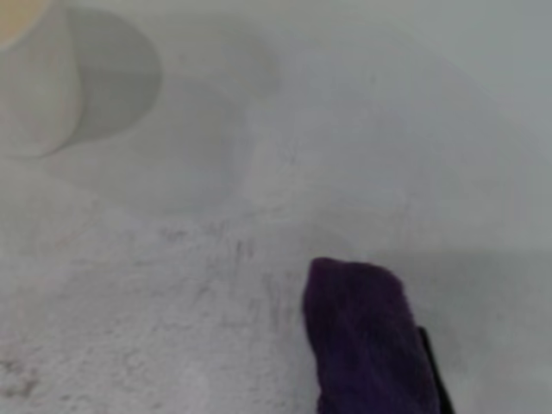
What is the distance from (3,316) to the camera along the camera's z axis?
21.3cm

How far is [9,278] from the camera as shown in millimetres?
219

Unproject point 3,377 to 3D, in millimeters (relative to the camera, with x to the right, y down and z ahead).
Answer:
(-109, 66, 205)

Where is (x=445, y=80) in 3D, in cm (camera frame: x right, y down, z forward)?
(9.1, -7.1, 29.2)

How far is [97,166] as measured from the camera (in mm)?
242

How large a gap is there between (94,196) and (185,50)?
0.301 feet

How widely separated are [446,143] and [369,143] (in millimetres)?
42

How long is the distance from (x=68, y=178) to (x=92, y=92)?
4.7 cm

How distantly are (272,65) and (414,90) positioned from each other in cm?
7.9

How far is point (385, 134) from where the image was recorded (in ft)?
0.904

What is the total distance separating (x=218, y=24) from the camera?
28.1 centimetres

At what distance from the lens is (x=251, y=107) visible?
0.265m

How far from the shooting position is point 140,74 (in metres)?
0.263

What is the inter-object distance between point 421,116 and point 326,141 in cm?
5.6

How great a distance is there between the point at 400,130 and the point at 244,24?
0.101 metres

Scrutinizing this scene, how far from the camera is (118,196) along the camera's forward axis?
0.779ft

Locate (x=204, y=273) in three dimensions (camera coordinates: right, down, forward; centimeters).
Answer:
(-3.4, 2.9, 22.9)

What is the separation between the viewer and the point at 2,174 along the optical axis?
23.5 cm
